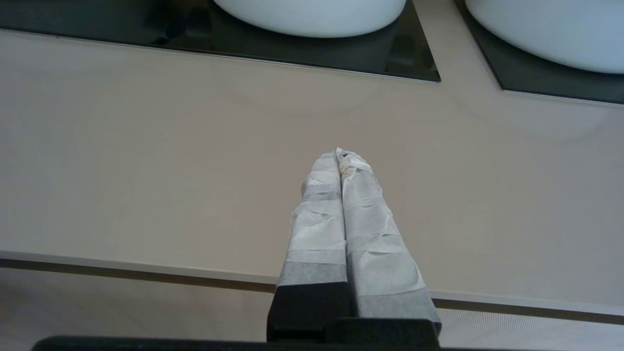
Give the depth of the spot at (283, 104) relative to the camera.
(a) 21.0 centimeters
(b) 34.7 centimeters
b
How far does the spot at (203, 234) lie from the point of view of this shot?
(a) 24.3 centimeters
(b) 52.9 centimeters
(c) 35.9 centimeters
a
If I'm looking through this camera, how far away is the spot at (234, 279)?
(a) 45.7 centimeters
(b) 22.5 centimeters
b
Depth-wise, the spot at (487, 296) or the spot at (599, 171): which comes first?
(a) the spot at (599, 171)
(b) the spot at (487, 296)
b
So how far away from us is the spot at (19, 52) in this picture?
(a) 17.1 centimeters
(b) 78.6 centimeters
(c) 36.6 centimeters
(d) 7.9 centimeters
c
